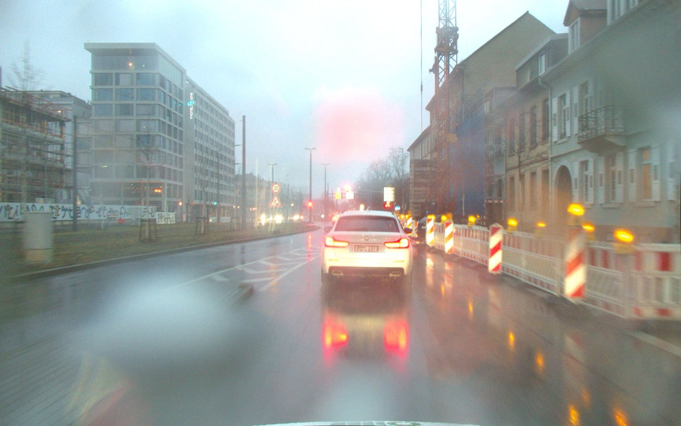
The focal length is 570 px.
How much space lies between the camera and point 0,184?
7285 centimetres

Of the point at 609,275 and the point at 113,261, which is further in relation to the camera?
the point at 113,261

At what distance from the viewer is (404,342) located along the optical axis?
1018 centimetres

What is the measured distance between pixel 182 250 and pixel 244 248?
14043 mm

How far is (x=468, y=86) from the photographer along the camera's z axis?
2158 inches

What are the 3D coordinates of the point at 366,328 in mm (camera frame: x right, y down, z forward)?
(374, 2036, 10253)

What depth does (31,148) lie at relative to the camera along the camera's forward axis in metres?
16.6

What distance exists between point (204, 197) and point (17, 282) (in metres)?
25.3

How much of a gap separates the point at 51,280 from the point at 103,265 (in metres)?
1.29

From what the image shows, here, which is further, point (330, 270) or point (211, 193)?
point (211, 193)

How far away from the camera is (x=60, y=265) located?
13.4 metres

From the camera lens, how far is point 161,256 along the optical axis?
17.3m

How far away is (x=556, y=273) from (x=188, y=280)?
22.8 ft

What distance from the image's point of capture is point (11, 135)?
16.2 metres

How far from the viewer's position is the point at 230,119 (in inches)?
1299

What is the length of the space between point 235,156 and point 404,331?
2462 centimetres

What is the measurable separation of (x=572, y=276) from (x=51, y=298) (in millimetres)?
11758

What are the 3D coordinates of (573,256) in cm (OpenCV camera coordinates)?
(343, 68, 866)

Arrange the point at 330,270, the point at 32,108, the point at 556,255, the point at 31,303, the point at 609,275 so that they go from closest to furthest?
the point at 609,275 < the point at 556,255 < the point at 330,270 < the point at 31,303 < the point at 32,108

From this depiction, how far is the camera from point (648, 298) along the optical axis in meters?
7.93

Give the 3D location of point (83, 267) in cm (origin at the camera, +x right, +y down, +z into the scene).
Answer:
(-613, 129, 1339)

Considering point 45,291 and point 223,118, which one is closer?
point 45,291

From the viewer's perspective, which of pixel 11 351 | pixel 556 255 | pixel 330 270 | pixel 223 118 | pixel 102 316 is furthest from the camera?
pixel 223 118
